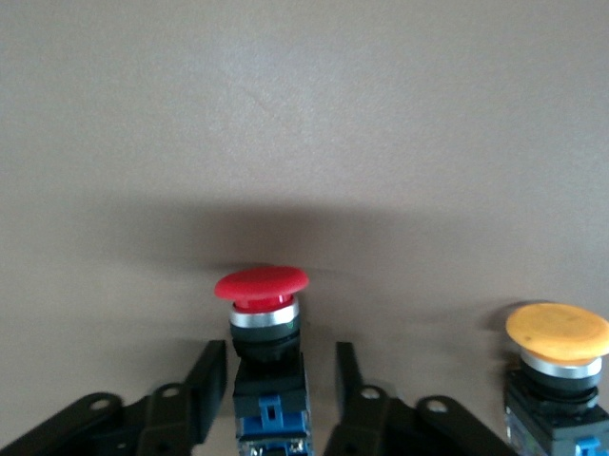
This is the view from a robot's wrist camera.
Image up/down needed from the gripper's centerline for the red cap: up
the red cap lateral position vs fingertips: 1 centimeter left
